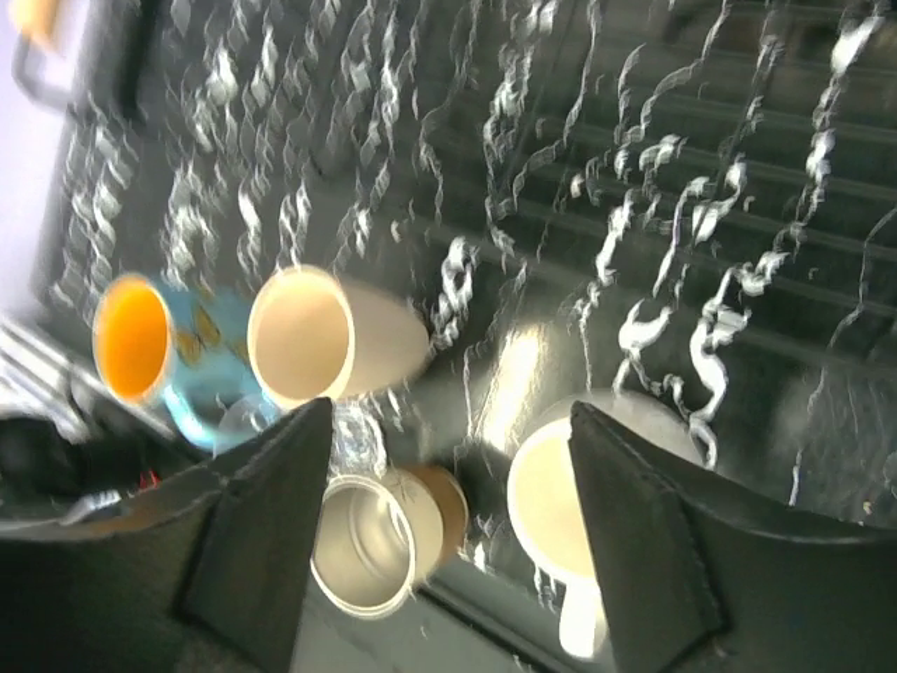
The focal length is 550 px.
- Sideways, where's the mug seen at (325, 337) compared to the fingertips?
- 8.3 centimeters left.
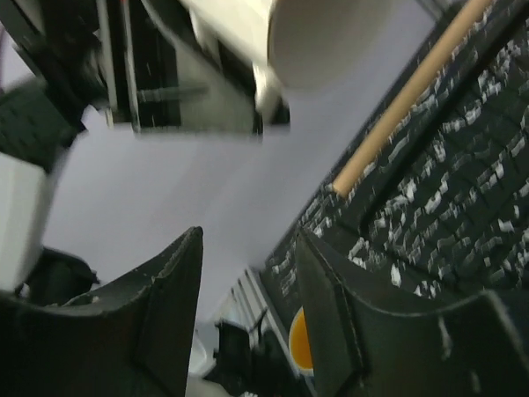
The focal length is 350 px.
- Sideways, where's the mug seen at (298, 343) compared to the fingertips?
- 6.2 centimeters right.
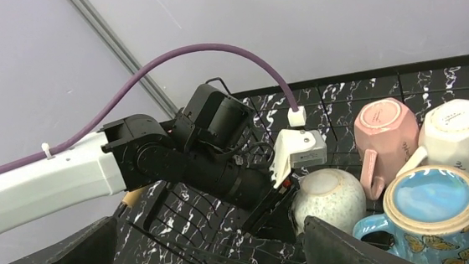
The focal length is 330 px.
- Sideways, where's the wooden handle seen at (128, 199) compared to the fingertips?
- 12.3 centimeters left.
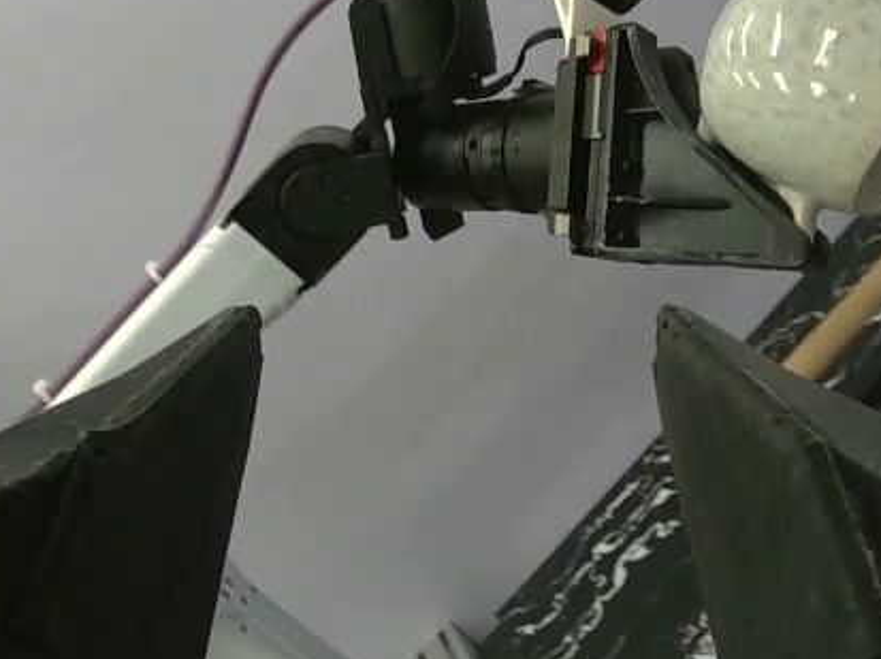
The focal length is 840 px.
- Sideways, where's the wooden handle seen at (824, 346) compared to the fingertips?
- 21.7 centimeters right.
